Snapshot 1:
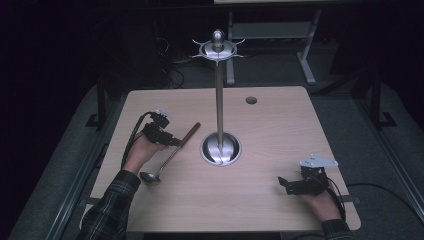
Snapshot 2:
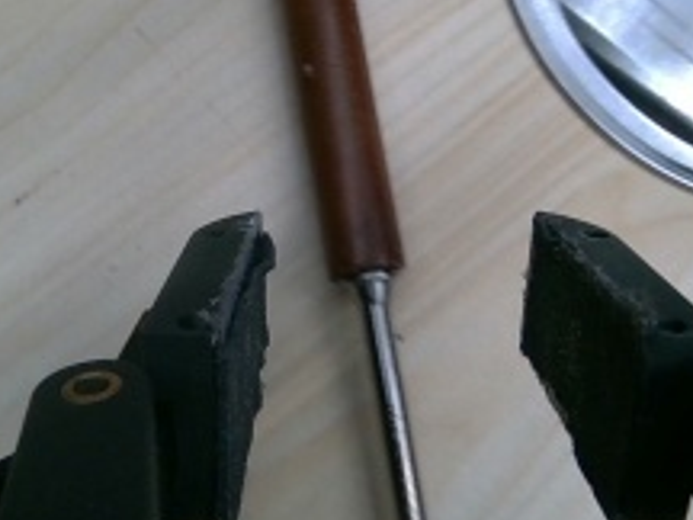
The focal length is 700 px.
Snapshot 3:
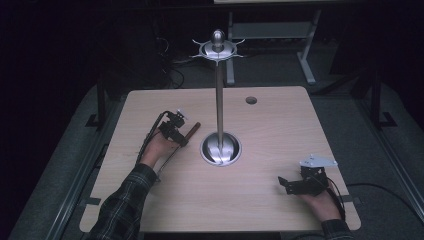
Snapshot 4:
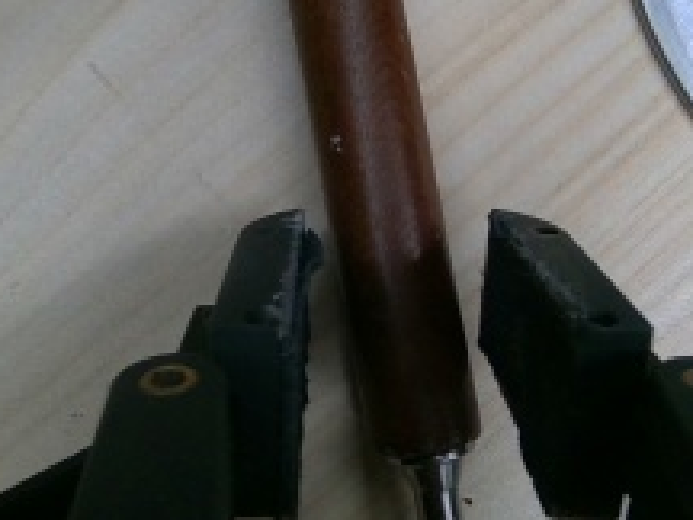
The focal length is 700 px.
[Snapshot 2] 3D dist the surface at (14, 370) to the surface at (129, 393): 96 mm.
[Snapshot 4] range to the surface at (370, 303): 92 mm.
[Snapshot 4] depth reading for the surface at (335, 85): 108 mm.
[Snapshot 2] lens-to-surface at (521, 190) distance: 170 mm.
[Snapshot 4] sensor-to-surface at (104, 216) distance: 115 mm.
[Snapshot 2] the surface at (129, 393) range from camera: 68 mm.
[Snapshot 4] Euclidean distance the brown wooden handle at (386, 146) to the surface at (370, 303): 28 mm.
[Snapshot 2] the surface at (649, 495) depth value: 77 mm.
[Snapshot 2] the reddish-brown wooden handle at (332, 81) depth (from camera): 158 mm.
